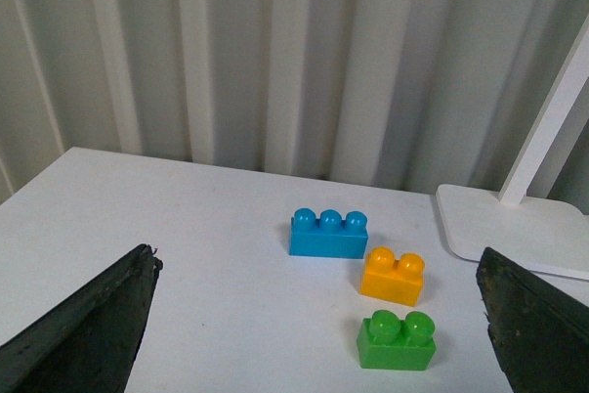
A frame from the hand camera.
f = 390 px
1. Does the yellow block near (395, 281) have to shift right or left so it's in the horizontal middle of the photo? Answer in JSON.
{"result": "left"}
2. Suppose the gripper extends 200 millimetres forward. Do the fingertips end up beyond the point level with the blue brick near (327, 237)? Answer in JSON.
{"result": false}
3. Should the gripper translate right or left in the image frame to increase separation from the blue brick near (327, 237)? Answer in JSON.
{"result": "left"}
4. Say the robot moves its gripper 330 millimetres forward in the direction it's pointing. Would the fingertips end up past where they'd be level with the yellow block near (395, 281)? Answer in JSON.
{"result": true}
